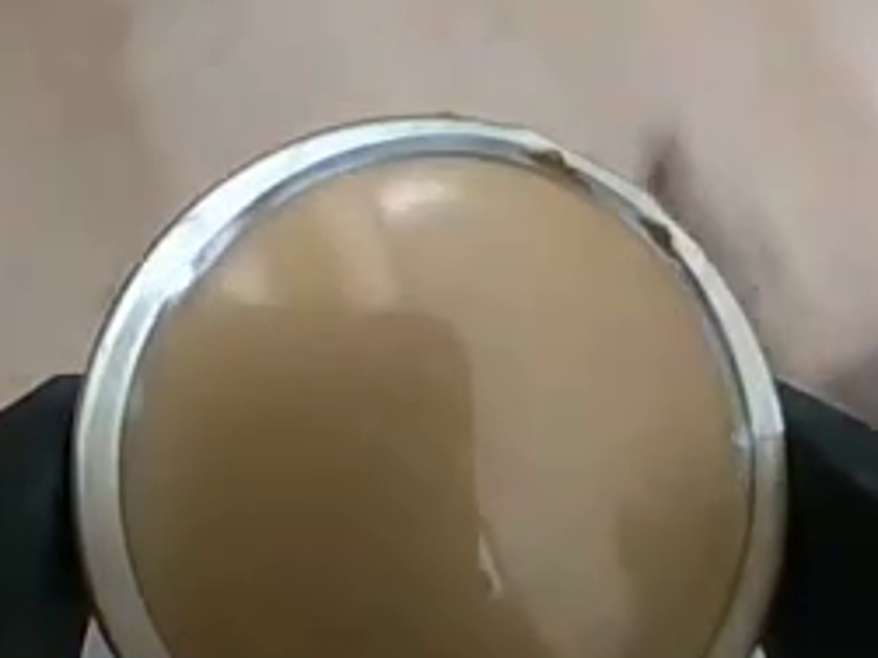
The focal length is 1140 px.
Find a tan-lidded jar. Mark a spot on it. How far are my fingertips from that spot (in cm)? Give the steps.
Where the fingertips would meet: at (429, 416), depth: about 10.9 cm
Tan-lidded jar: at (414, 463), depth: about 8.7 cm
Forward = object depth - fingertip depth = 8.7 - 10.9 = -2.2 cm
Right of the fingertips: about -0.3 cm
Down from the fingertips: about 0.0 cm
Distance = sqrt(forward^2 + right^2 + down^2) = sqrt((-2.2)^2 + (-0.3)^2 + 0.0^2) = 2.2 cm
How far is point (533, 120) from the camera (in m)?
0.40
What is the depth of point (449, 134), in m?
0.09
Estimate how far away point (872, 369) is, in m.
0.35
